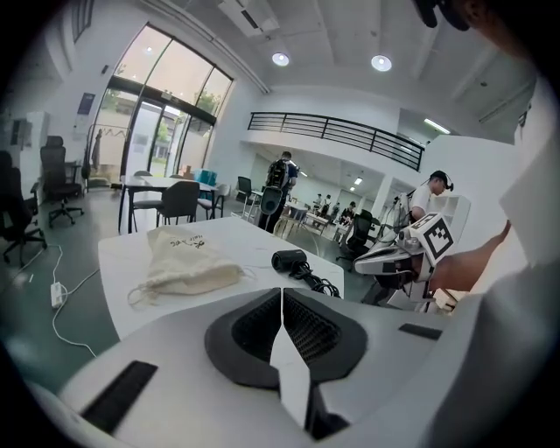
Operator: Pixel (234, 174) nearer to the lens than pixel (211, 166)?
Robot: No
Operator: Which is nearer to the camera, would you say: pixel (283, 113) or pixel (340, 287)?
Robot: Pixel (340, 287)
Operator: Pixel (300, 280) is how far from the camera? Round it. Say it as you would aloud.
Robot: Forty-four centimetres
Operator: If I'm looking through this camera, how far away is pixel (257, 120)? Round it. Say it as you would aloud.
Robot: Four hundred fifty-six centimetres
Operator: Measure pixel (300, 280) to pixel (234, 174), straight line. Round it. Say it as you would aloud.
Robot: Five hundred seventy-six centimetres
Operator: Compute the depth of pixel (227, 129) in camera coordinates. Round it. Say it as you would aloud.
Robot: Four hundred thirteen centimetres
